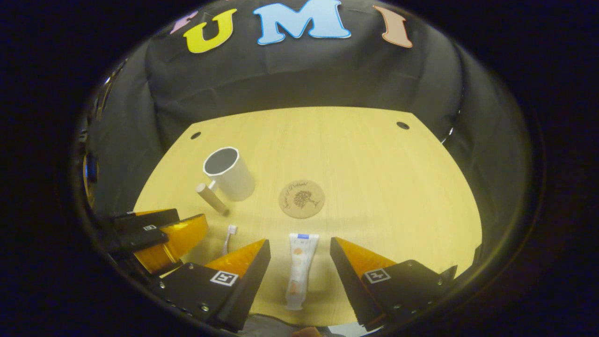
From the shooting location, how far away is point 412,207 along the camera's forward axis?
25.2cm

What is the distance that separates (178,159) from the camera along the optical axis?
44.3 cm

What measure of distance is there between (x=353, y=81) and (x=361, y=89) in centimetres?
5.1

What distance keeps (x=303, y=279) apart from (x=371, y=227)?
0.16m

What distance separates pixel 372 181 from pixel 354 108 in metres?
0.44

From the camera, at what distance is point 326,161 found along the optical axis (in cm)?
37.6

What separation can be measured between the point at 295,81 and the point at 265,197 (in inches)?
20.60

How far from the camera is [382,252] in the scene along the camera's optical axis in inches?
7.93

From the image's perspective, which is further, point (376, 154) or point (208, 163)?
point (376, 154)

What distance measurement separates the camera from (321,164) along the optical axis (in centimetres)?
36.9

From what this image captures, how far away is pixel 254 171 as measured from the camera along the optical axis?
368mm

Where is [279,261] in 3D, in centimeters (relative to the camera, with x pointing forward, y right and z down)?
(21.1, -3.5, 16.9)

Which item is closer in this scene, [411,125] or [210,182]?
[210,182]

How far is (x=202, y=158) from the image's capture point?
0.43 meters

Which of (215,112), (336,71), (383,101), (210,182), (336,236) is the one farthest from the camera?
(215,112)

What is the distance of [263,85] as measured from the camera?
1.772 feet

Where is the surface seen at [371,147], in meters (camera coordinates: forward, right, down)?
(0.396, 0.207, -0.083)

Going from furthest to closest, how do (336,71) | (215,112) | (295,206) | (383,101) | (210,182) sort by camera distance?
(215,112) → (383,101) → (336,71) → (210,182) → (295,206)

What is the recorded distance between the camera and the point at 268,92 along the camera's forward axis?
1.853ft

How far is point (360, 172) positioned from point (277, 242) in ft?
0.82

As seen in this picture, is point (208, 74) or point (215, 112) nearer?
point (208, 74)

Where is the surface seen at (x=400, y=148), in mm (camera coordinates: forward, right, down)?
(378, 304, -82)

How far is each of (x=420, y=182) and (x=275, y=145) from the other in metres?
0.42
